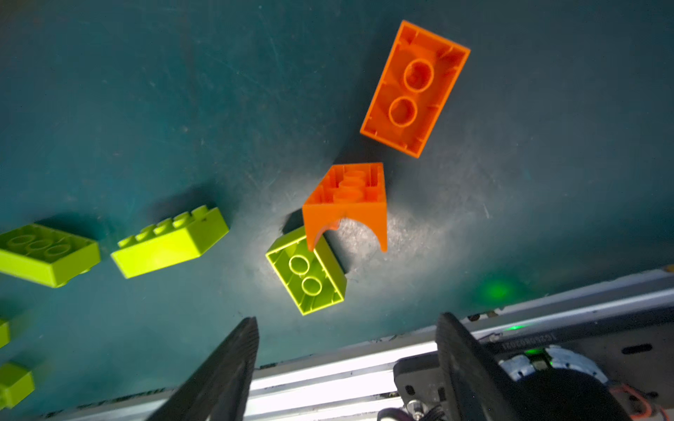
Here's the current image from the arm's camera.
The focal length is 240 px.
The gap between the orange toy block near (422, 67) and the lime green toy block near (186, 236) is 11.2 cm.
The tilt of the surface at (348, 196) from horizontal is 85 degrees.
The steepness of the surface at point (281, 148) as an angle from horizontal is 0 degrees.
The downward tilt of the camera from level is 66 degrees.
